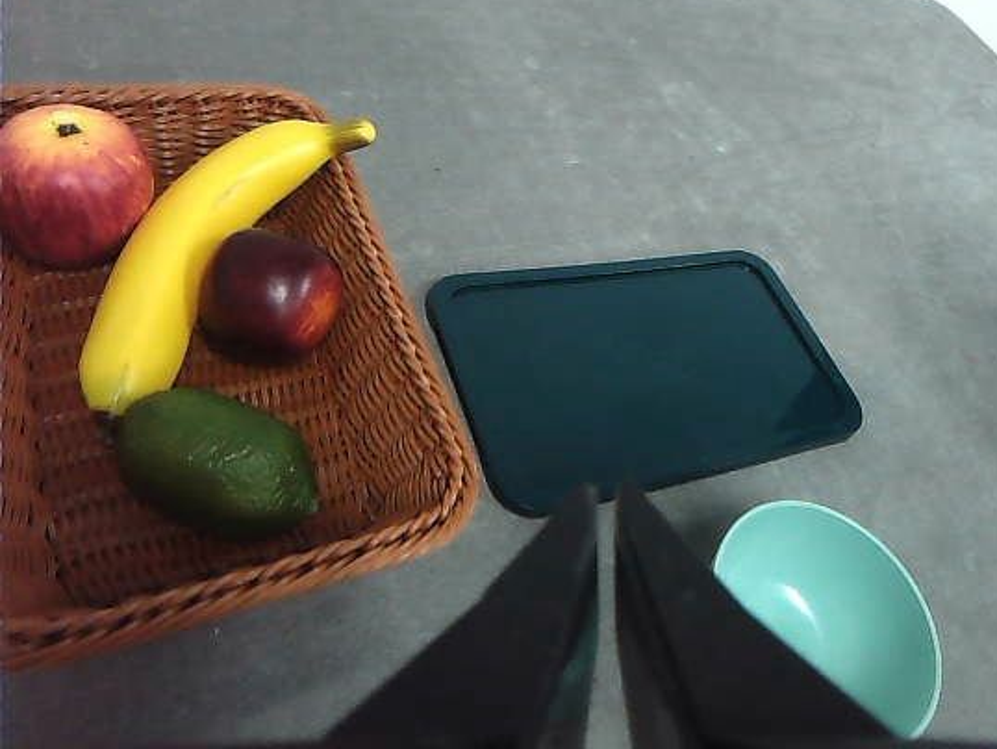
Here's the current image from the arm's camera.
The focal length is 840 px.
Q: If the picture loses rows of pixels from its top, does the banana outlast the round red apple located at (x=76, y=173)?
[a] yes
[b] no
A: [a] yes
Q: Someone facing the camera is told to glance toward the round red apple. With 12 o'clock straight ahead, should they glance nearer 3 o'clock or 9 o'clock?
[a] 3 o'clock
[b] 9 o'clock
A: [a] 3 o'clock
